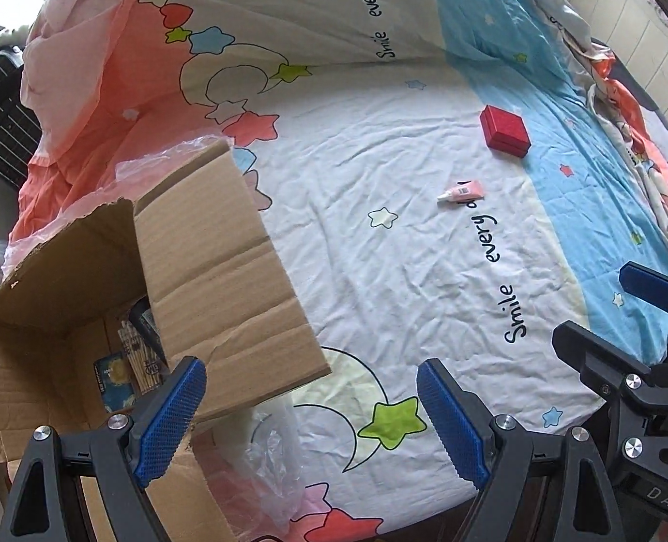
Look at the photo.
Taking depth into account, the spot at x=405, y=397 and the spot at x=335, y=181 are 0.258 m apart.
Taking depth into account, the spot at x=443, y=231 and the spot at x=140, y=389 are 0.386 m apart.
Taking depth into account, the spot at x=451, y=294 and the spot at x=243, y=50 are 0.461 m apart.
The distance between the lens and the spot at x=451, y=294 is 0.308 m.
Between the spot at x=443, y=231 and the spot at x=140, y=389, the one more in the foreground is the spot at x=140, y=389.
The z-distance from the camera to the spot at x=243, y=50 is 0.359 m.
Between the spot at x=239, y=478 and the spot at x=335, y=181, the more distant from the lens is the spot at x=335, y=181.
